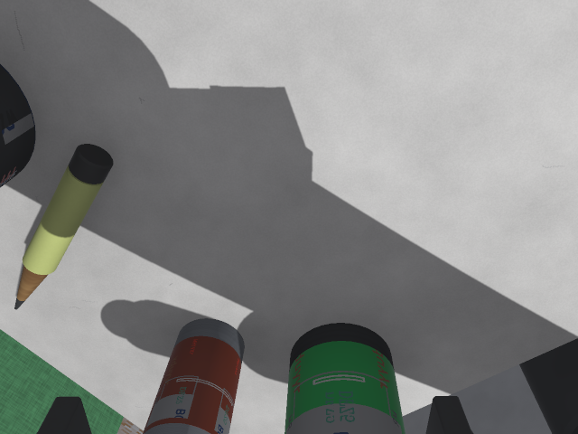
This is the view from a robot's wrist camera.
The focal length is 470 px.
> Right or left: which way to slide the gripper toward the bottle at x=199, y=381?
left
> Which way should you move, and how far in each direction, so you point directly at the marker (inches)?
4.0 inches left; 0.3 inches up
> State the lateral offset of the point at x=564, y=118 with respect to the gripper tips. Measure in inches.
5.3 inches right
> Along the approach axis only, how far from the fingertips to the marker (inches)?
4.4 inches
> How big is the sideways gap from the hand to the point at x=67, y=254, and which way (inches)?
4.6 inches left
